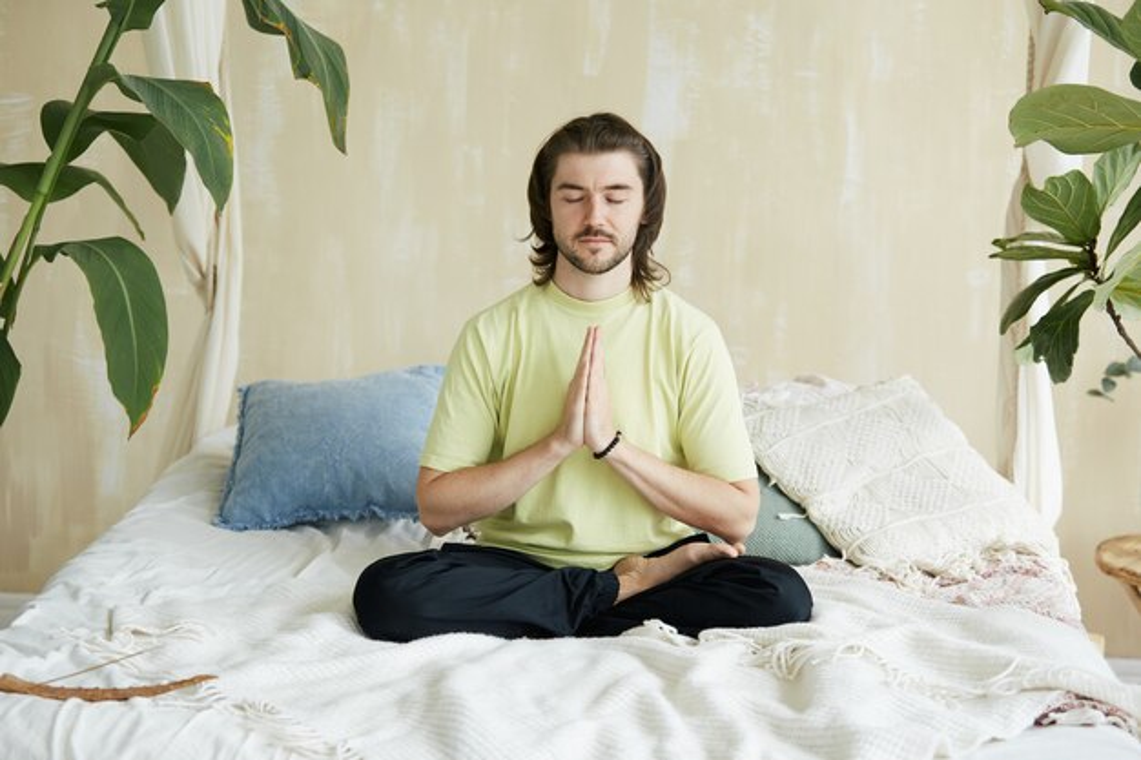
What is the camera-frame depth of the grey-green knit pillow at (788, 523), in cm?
270.5
